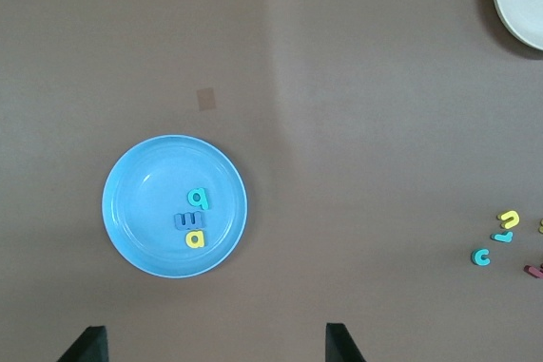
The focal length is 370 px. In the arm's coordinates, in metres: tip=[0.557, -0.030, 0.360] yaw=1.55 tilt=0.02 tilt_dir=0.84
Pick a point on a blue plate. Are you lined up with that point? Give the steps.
Blue plate: at (174, 204)
Going straight down, the gripper lands at: (231, 211)
Gap right in the picture ≈ -0.081 m
Gap up in the picture ≈ 0.011 m
Picture right, in the arm's axes = (cos(yaw), sin(yaw)) = (cos(1.55), sin(1.55)) = (0.021, 1.000)
Picture up, in the arm's axes = (-sin(yaw), cos(yaw)) = (-1.000, 0.021)
Move = gap right * picture right + gap up * picture up = -0.081 * (0.021, 1.000) + 0.011 * (-1.000, 0.021) = (-0.013, -0.081) m
New position = tip + move = (0.557, -0.030) + (-0.013, -0.081) = (0.544, -0.111) m
Length of the move = sqrt((-0.013)^2 + (-0.081)^2) = 0.082 m
Lined up (within 0.02 m)? 0.082 >= 0.02, so no
